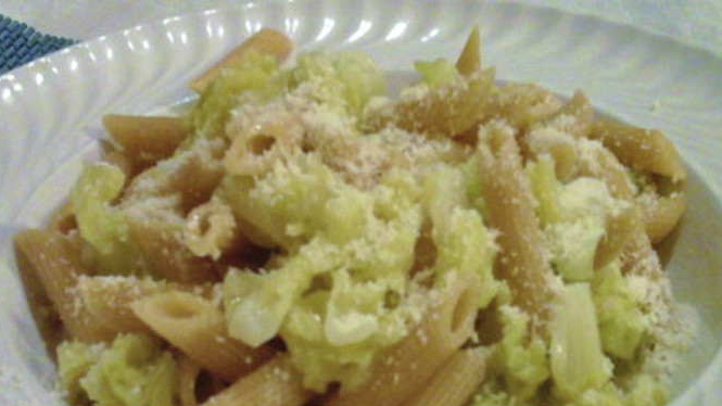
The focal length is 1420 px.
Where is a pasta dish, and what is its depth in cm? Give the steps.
Pixel: (362, 274)
Opposite edges: (25, 279), (660, 268)
Size in the image = sqrt((660 - 25)**2 + (279 - 268)**2) = 635 px
Physical size ~ 14.3 cm
Distance = focal length * physical size / size in the image = 1420 * 14.3 / 635 = 32.0 cm
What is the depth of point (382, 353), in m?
0.301
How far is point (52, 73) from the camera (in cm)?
41.0
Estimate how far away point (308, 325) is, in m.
0.296
